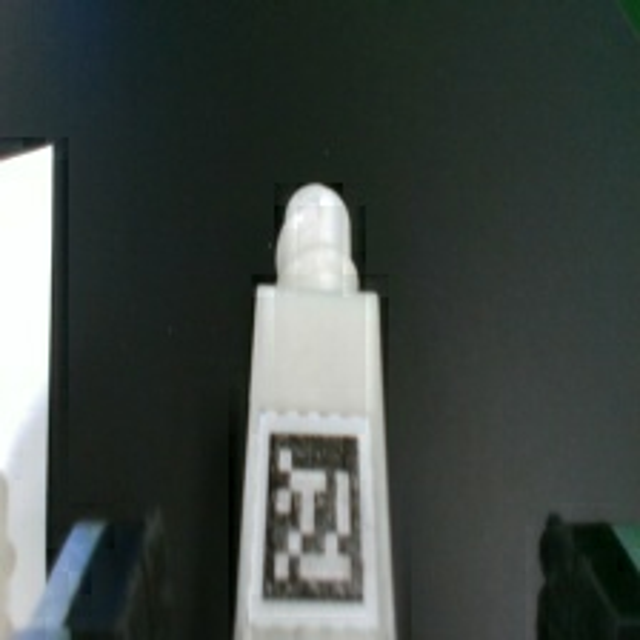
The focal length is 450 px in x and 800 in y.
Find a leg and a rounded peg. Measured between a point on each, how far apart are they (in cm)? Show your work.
Leg: pixel (315, 430), depth ≈ 9.9 cm
Rounded peg: pixel (321, 224), depth ≈ 12.8 cm
Offset across the image ≈ 2.9 cm
Depth offset = 12.8 - 9.9 = 2.9 cm
Straight-line distance = sqrt(offset across the image^2 + depth offset^2) = sqrt(2.9^2 + 2.9^2) = 4.1 cm
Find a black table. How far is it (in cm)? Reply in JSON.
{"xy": [487, 258], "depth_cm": 16.0}
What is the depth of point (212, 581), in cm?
11.8
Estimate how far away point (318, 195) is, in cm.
13.2
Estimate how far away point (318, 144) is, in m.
0.174
